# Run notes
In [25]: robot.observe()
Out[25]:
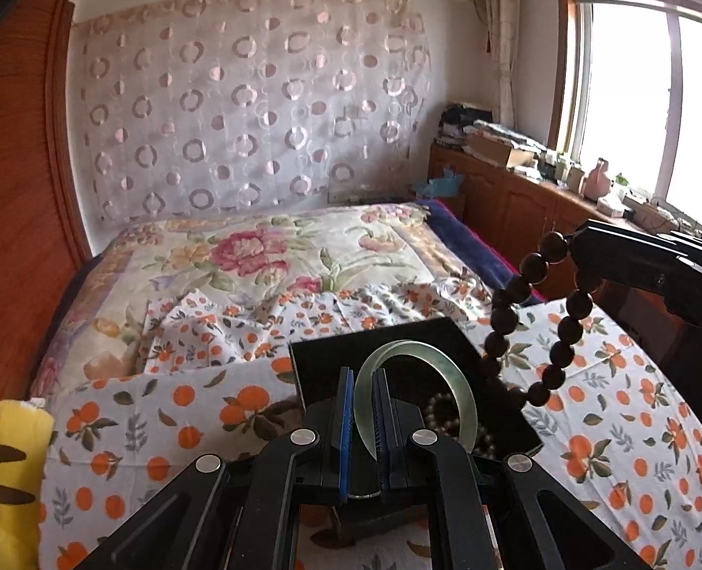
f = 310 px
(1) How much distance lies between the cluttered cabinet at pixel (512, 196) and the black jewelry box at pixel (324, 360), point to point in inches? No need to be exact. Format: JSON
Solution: {"estimate_in": 63}
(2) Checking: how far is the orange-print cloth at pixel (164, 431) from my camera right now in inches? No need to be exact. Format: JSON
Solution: {"estimate_in": 7}
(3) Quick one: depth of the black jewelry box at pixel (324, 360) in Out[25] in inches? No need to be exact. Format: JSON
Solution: {"estimate_in": 8}
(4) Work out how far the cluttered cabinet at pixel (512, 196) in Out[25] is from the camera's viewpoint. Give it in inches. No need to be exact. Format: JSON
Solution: {"estimate_in": 57}
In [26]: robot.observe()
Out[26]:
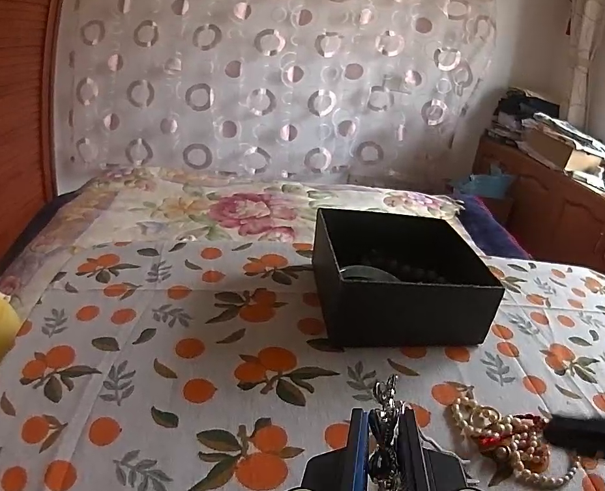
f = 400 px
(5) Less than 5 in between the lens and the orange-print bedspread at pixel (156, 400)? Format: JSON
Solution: {"estimate": false}
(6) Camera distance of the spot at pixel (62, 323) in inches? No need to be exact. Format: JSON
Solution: {"estimate_in": 11}
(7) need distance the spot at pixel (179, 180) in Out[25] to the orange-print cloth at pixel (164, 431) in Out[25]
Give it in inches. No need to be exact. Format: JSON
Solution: {"estimate_in": 74}
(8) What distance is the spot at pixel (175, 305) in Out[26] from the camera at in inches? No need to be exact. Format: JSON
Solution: {"estimate_in": 12}
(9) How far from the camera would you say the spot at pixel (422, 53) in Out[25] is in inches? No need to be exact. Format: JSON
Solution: {"estimate_in": 63}
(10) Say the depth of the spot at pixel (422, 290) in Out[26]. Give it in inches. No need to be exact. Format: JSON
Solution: {"estimate_in": 10}
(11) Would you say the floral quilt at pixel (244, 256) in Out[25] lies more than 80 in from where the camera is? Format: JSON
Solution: {"estimate": false}
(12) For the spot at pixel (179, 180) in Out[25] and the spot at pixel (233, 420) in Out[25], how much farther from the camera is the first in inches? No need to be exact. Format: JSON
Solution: {"estimate_in": 56}
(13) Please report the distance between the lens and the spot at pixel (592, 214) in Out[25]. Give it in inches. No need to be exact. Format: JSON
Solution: {"estimate_in": 39}
